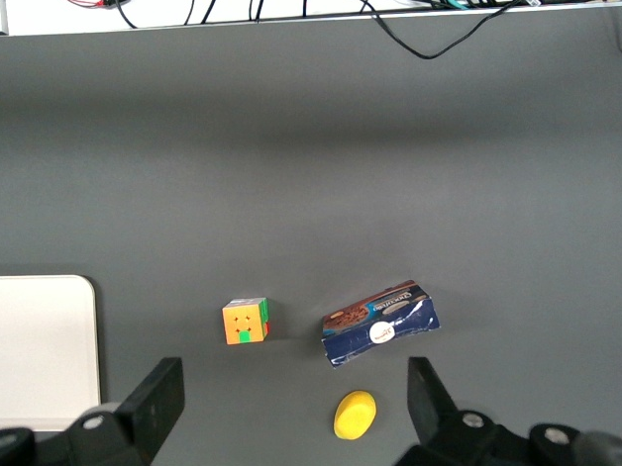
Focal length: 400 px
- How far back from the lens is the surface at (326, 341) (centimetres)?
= 53.7
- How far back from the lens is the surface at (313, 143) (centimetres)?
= 61.5
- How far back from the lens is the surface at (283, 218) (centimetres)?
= 62.4
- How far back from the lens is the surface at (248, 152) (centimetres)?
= 61.9
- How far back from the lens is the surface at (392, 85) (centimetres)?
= 60.4
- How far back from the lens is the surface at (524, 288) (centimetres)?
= 61.8
